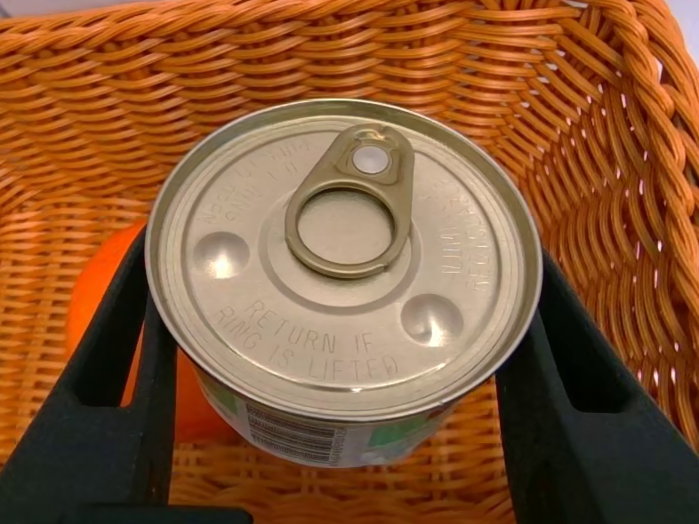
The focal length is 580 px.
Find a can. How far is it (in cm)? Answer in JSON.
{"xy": [345, 245], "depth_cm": 10.3}
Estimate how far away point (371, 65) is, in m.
0.20
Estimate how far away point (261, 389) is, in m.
0.09
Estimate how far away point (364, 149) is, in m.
0.11
